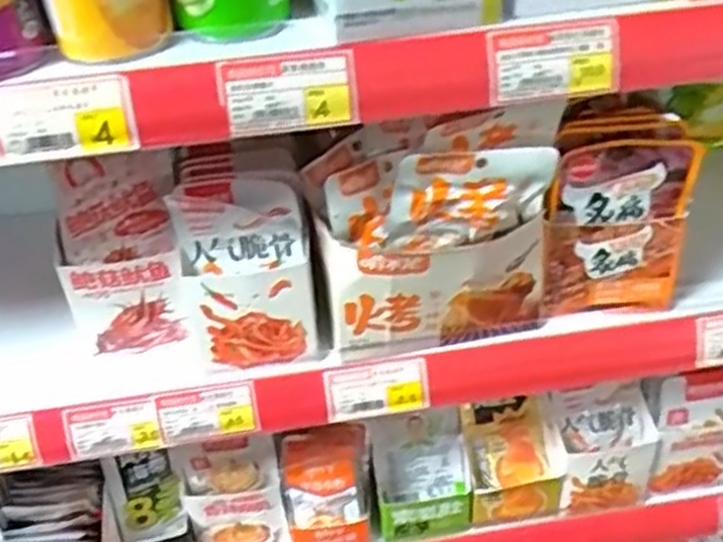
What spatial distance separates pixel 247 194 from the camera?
0.54 m

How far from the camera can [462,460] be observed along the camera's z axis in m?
0.77

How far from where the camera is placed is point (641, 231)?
1.887 ft

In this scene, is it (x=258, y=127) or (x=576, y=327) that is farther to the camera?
(x=576, y=327)

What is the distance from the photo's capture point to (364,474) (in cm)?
74.6

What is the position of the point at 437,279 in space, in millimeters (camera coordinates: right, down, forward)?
(52, 6, 548)

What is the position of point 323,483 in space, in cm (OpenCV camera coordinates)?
(-3.4, 18.6, 69.9)

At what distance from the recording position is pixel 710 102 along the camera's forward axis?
29.27 inches

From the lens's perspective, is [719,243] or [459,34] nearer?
[459,34]

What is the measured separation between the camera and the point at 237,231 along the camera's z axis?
1.799 feet

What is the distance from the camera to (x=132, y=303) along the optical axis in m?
0.58

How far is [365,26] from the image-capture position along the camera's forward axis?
43.6cm

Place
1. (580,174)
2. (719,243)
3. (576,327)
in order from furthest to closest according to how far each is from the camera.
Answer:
1. (719,243)
2. (576,327)
3. (580,174)

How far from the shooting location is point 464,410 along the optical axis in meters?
0.76

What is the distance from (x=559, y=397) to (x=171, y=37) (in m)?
0.48

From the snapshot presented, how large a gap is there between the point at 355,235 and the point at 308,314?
0.07 m

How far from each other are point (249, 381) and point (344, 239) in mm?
134

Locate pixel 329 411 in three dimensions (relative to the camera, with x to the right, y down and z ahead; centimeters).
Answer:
(-2.4, 10.4, 59.6)

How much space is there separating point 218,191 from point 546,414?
1.262 feet

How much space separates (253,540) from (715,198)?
544 mm

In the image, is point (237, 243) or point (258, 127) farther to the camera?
point (237, 243)

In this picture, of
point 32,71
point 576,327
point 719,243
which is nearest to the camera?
point 32,71

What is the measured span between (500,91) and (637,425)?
427 mm
